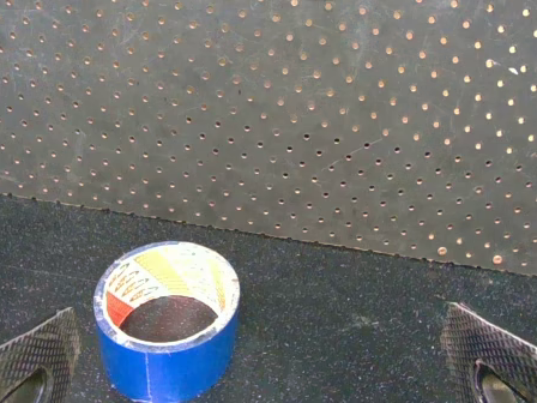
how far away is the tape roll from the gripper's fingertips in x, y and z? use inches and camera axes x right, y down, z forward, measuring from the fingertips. (-2.8, 1.7, 7.8)
